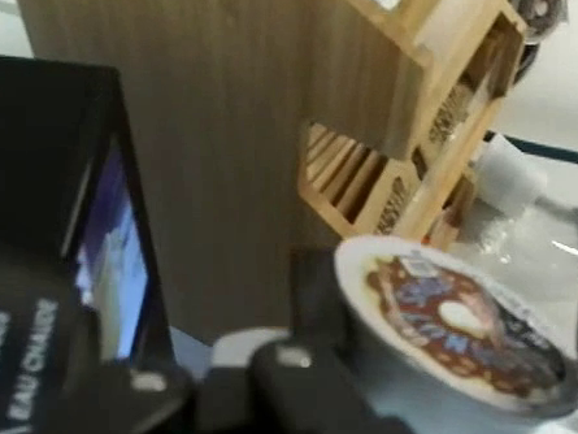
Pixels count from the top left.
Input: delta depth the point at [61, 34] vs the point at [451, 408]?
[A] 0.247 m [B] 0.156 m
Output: A
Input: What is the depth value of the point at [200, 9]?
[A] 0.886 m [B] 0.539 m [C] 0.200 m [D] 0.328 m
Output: D
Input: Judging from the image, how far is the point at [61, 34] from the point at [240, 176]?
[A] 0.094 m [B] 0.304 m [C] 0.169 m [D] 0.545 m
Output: A
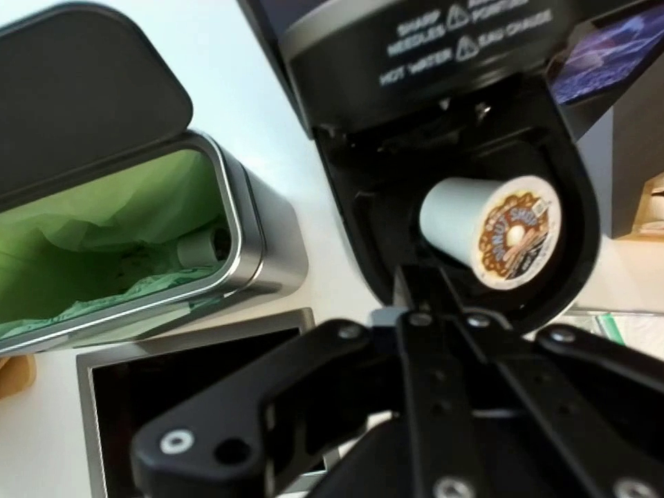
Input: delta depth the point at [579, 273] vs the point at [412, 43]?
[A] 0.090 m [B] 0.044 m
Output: A
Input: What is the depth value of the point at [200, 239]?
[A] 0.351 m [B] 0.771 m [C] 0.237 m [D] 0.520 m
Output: D
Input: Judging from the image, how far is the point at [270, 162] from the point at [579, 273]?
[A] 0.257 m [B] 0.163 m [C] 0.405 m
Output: C
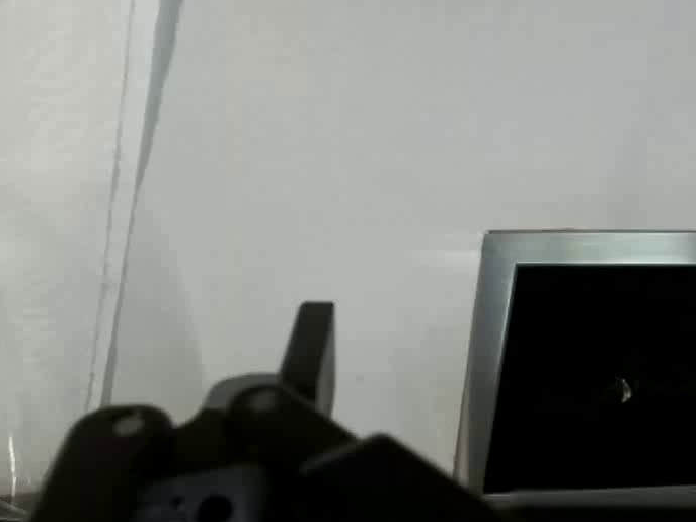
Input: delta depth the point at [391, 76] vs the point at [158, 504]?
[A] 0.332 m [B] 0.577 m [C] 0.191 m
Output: C
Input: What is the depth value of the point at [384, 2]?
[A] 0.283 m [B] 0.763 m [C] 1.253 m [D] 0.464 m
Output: A
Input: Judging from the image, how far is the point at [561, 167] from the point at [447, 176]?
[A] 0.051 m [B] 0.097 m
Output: A
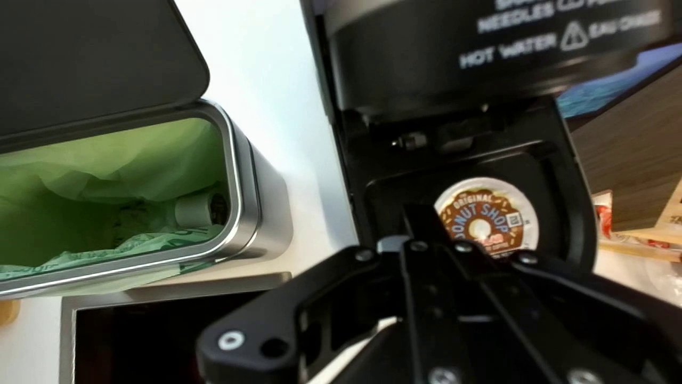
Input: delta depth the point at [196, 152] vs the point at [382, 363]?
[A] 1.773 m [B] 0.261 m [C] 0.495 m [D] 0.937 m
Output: B
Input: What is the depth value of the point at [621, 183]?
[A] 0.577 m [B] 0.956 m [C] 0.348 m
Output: C
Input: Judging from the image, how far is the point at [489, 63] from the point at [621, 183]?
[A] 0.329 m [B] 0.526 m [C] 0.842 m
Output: A
